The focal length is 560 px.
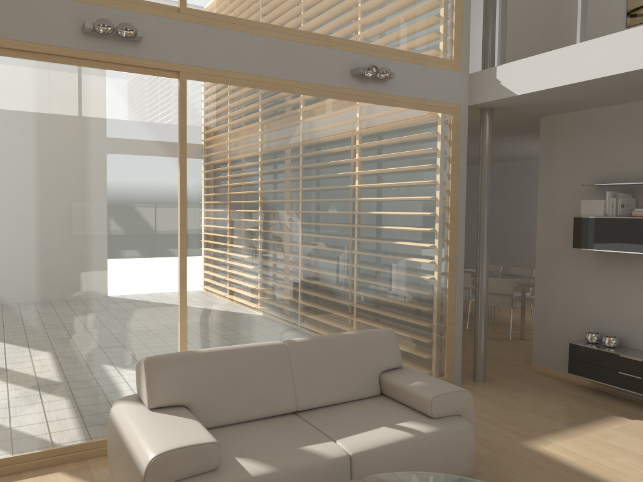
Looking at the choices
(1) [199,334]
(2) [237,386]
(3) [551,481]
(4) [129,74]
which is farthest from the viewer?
(1) [199,334]

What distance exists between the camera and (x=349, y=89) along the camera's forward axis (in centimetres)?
463

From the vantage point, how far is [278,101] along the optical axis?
431 cm

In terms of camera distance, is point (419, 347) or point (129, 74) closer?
point (129, 74)

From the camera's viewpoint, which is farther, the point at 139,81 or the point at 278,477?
the point at 139,81

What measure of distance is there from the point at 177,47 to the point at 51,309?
6.45 feet

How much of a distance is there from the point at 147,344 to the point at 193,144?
1457mm

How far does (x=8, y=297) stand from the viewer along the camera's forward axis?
348 cm

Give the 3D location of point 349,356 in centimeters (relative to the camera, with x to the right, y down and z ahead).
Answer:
(19, 77, 373)

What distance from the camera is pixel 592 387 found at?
17.7 feet

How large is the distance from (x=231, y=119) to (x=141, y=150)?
70cm

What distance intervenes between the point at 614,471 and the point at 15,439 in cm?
388

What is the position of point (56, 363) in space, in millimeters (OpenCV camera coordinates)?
(-1729, 798, 3637)

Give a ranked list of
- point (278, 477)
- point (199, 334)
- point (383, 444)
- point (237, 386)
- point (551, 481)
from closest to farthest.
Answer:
point (278, 477) < point (383, 444) < point (237, 386) < point (551, 481) < point (199, 334)

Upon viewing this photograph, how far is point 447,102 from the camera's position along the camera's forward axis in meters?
5.18

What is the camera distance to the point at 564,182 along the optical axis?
18.6ft

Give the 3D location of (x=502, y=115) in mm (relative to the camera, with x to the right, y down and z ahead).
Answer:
(1892, -1313, 5835)

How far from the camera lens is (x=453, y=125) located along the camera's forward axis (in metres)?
5.23

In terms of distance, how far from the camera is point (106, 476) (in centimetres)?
349

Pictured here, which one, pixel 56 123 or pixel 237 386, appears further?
pixel 56 123

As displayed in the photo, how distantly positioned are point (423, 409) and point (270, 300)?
150 centimetres

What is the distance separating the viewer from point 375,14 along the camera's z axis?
4725 millimetres

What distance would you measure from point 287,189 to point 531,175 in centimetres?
757
